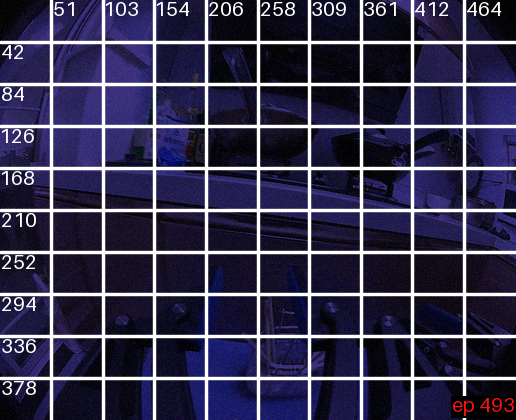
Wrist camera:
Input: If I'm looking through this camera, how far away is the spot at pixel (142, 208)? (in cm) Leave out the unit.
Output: 30.6
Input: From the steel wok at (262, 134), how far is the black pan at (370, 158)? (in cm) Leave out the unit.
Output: 32.8
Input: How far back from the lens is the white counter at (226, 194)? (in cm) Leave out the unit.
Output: 29.2
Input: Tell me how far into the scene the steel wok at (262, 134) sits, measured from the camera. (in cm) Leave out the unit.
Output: 45.4
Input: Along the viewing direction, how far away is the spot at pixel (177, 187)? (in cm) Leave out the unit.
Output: 29.0
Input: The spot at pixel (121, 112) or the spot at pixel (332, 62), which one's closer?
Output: spot at pixel (121, 112)
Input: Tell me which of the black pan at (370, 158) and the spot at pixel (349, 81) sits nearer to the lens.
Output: black pan at (370, 158)
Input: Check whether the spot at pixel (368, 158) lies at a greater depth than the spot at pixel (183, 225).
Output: Yes
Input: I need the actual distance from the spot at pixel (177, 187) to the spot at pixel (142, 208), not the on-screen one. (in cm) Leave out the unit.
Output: 8.5
